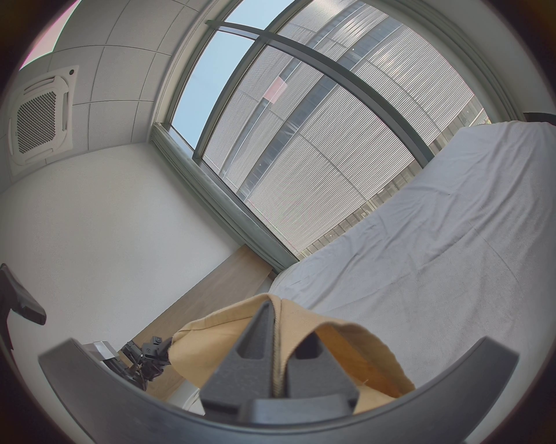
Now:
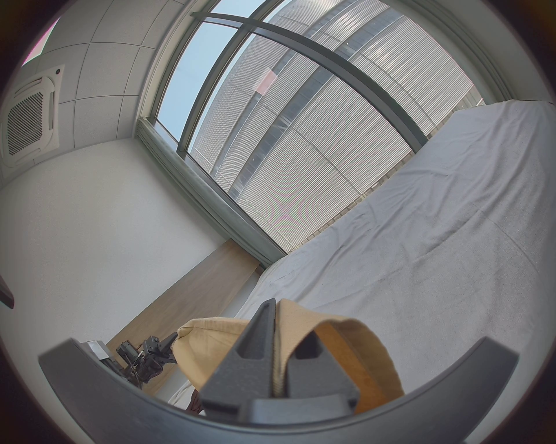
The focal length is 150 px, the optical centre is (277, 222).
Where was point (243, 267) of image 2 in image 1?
[257, 272]
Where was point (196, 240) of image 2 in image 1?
[212, 246]
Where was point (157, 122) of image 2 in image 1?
[172, 128]
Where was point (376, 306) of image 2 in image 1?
[389, 304]
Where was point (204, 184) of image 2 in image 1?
[221, 192]
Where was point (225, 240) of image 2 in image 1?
[239, 245]
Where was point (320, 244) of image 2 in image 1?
[333, 251]
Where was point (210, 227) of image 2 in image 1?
[225, 233]
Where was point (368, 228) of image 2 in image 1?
[379, 239]
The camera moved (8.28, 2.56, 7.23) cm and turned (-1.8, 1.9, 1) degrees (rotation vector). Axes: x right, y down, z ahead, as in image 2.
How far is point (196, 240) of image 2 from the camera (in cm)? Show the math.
Same point in image 1: (212, 246)
Lens distortion: too large to triangulate
Estimated depth ≈ 130.2 cm
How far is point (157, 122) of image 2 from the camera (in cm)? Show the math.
Same point in image 1: (172, 128)
Lens distortion: too large to triangulate
Estimated depth ≈ 148.4 cm
